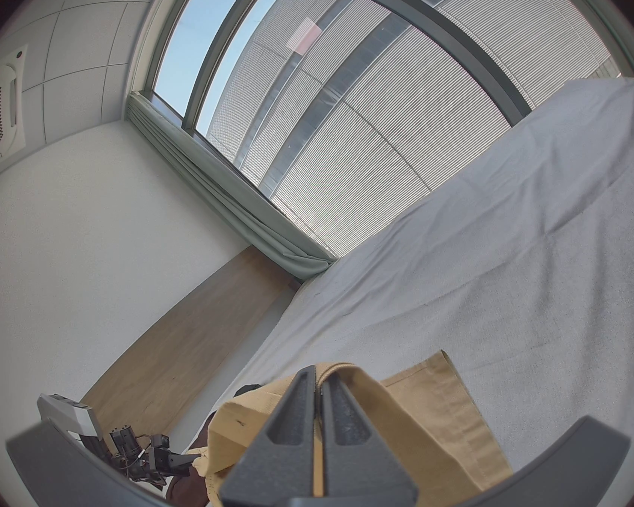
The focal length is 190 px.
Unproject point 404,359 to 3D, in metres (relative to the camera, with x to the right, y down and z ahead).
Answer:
(0.131, 0.156, 0.250)

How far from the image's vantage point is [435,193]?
0.738 m

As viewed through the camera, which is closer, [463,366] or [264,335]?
[463,366]

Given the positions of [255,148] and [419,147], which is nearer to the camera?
[419,147]

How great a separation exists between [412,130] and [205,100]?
4.860 feet

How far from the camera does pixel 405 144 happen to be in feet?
2.875

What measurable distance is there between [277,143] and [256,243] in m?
0.667

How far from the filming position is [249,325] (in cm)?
104.1

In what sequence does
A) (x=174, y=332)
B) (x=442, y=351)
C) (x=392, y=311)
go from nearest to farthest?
(x=442, y=351), (x=392, y=311), (x=174, y=332)

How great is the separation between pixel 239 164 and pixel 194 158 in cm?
33.1

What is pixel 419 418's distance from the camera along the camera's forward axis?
0.155 meters

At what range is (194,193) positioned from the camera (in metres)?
1.340

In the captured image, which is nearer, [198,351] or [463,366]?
[463,366]

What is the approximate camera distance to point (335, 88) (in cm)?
86.6

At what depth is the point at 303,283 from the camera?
1406 mm

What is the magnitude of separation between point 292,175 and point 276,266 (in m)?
0.638

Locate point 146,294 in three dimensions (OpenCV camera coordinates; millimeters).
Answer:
(-912, 201, 812)

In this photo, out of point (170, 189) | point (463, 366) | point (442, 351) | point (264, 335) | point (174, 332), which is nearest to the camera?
point (463, 366)

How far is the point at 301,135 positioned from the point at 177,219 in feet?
3.204

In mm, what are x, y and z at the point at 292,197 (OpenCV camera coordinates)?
(-161, -375, 1269)

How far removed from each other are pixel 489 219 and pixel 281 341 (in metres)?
0.776

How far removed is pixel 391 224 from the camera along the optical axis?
0.892 metres

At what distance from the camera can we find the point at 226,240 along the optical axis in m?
1.294
